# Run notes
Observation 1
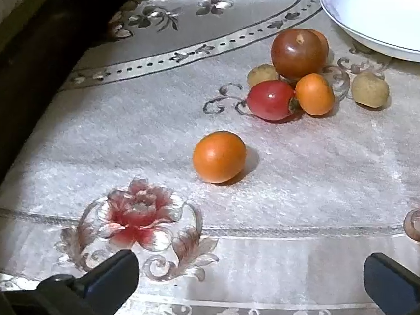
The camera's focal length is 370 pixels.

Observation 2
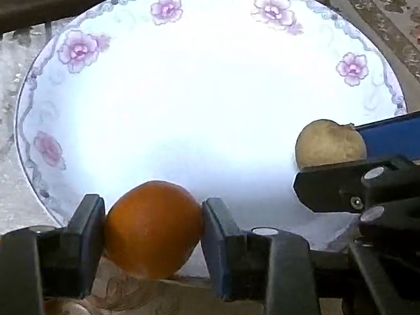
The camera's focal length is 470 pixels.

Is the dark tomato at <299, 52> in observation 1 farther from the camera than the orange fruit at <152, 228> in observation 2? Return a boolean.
True

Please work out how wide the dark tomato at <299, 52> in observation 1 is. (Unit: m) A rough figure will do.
0.04 metres.

